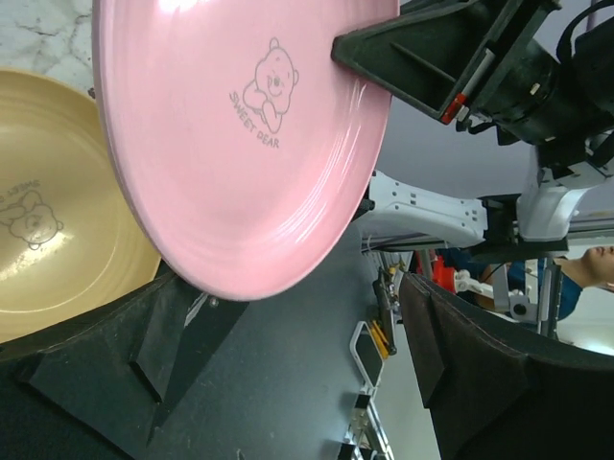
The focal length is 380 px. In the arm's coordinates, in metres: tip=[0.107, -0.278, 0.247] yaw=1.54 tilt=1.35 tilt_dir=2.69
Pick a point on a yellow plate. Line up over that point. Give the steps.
Yellow plate: at (75, 251)
Spot straight below the gripper: (236, 285)
Offset right in the image ≈ 0.037 m, after correcting for the viewing angle (in raw pixels, the point is left of the landing spot)
Offset up in the image ≈ 0.039 m
Image right, in the arm's axes = (cos(yaw), sin(yaw)) = (cos(1.54), sin(1.54)) = (0.031, 1.000)
Image up, in the arm's axes = (-sin(yaw), cos(yaw)) = (-1.000, 0.031)
Move = offset right * image right + offset up * image up = 0.037 * (0.031, 1.000) + 0.039 * (-1.000, 0.031) = (-0.038, 0.038) m
New position = tip + move = (0.107, -0.278) + (-0.038, 0.038) = (0.069, -0.240) m
Length of the move = sqrt((-0.038)^2 + 0.038^2) = 0.054 m
Already lined up (within 0.02 m)? 0.054 >= 0.02, so no
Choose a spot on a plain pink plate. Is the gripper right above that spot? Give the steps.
Plain pink plate: at (246, 139)
Spot straight below the gripper: (236, 285)
Offset right in the image ≈ -0.003 m
Offset up in the image ≈ 0.067 m
Image right, in the arm's axes = (cos(yaw), sin(yaw)) = (cos(1.54), sin(1.54)) = (0.031, 1.000)
Image up, in the arm's axes = (-sin(yaw), cos(yaw)) = (-1.000, 0.031)
Move = offset right * image right + offset up * image up = -0.003 * (0.031, 1.000) + 0.067 * (-1.000, 0.031) = (-0.067, -0.001) m
New position = tip + move = (0.107, -0.278) + (-0.067, -0.001) = (0.040, -0.279) m
Length of the move = sqrt((-0.067)^2 + (-0.001)^2) = 0.067 m
Lined up (within 0.02 m)? 0.067 >= 0.02, so no
